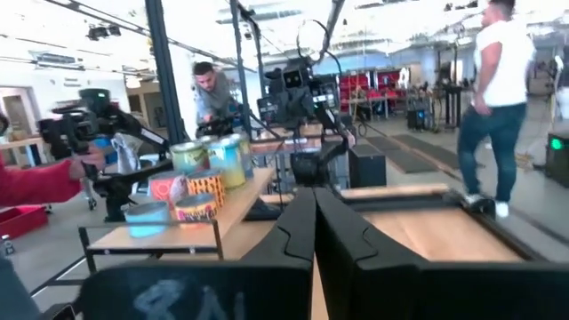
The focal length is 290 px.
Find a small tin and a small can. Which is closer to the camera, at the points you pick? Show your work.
Small tin: at (204, 181), depth ~ 49.2 cm
Small can: at (240, 137), depth ~ 65.3 cm
Compare the depths: 49.2 < 65.3
Closer: small tin
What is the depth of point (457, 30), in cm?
489.2
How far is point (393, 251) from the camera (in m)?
0.063
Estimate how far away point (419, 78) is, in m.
5.287
